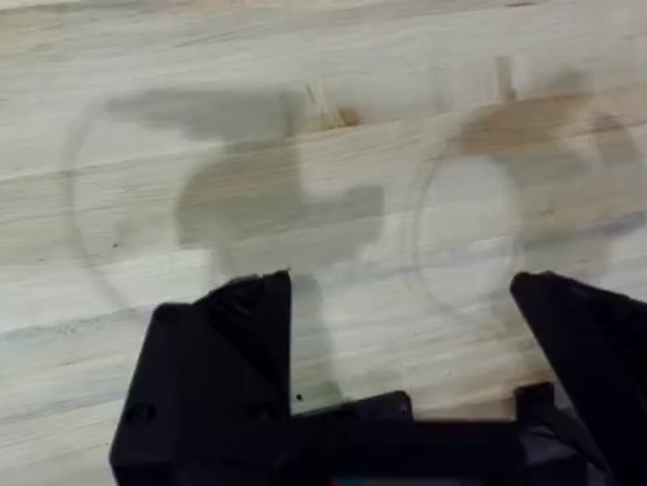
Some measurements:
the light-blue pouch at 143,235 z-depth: not in view
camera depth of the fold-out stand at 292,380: fold-out stand not visible
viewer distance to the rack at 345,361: no rack visible
